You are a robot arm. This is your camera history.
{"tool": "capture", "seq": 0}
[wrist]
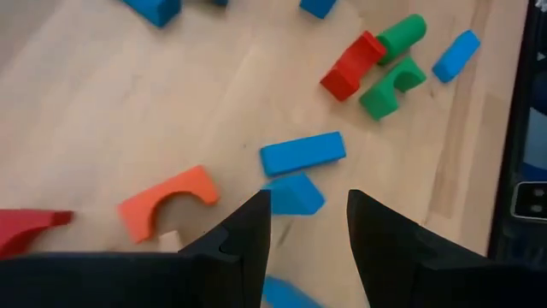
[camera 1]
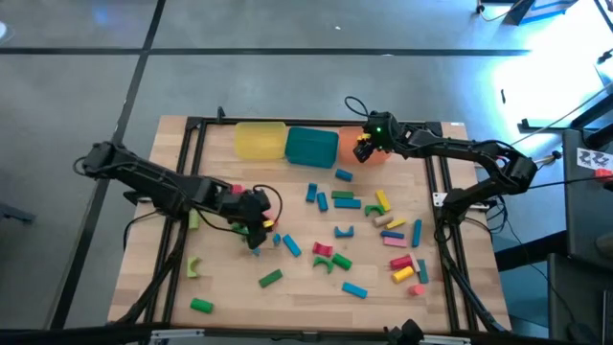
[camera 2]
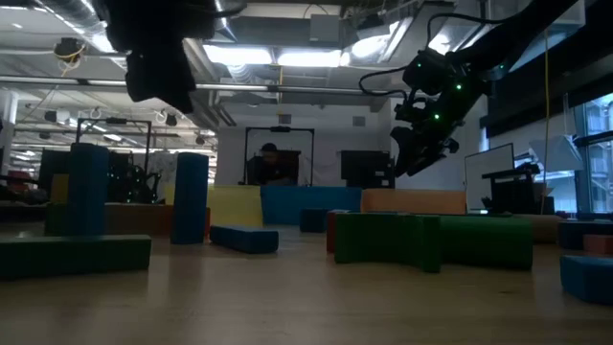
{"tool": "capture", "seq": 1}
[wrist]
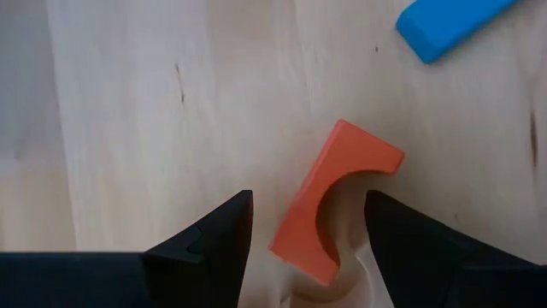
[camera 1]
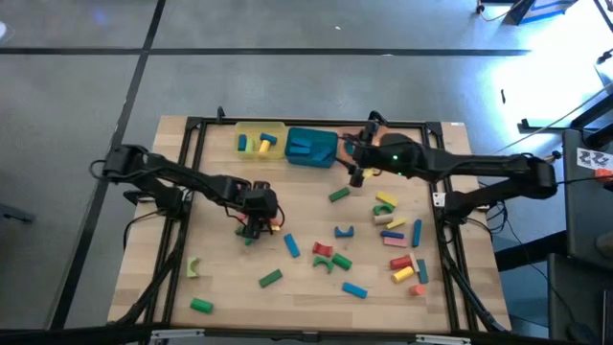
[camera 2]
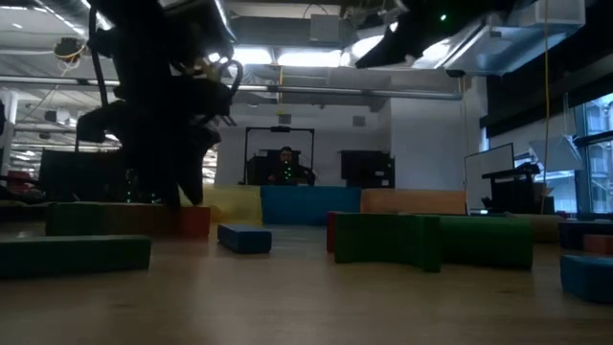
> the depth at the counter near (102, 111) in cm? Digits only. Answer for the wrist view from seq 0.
20.9
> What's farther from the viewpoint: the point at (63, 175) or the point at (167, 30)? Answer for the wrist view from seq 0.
point at (167, 30)
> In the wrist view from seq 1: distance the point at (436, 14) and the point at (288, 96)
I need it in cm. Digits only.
7.3
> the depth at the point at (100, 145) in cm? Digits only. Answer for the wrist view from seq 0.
20.5
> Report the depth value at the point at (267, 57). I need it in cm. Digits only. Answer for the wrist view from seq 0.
25.9
